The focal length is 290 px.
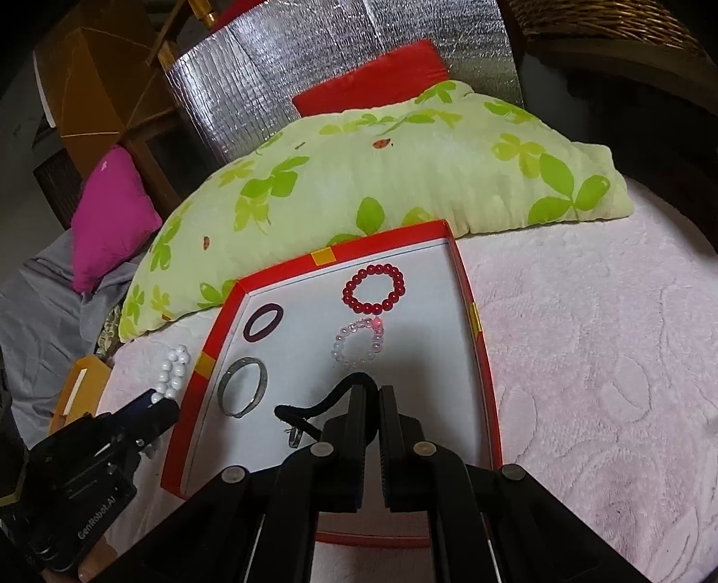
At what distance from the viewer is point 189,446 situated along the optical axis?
21.2cm

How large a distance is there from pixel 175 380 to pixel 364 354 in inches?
5.92

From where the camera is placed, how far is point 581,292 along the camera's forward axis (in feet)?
0.64

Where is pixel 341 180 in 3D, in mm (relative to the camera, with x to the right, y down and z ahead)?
(-19, -118, 289)

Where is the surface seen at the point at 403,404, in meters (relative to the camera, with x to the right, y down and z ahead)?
(0.030, 0.077, 0.183)

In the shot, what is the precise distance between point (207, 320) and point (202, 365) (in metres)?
0.13

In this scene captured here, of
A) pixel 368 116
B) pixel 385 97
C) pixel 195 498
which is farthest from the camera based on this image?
pixel 385 97

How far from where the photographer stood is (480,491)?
0.200 feet

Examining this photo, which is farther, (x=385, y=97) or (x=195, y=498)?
(x=385, y=97)

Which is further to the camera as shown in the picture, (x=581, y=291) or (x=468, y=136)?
(x=468, y=136)

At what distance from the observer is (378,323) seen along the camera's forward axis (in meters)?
0.24

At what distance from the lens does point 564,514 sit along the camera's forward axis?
0.04 m

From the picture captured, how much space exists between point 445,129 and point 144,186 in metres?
0.85

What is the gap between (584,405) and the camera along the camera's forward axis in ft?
0.44

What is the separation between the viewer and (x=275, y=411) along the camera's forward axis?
14.0 cm

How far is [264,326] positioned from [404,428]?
0.24 m

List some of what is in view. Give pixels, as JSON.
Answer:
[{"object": "orange-brown cardboard box", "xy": [98, 92]}, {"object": "black cord", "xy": [326, 403]}]

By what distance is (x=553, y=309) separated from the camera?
195mm
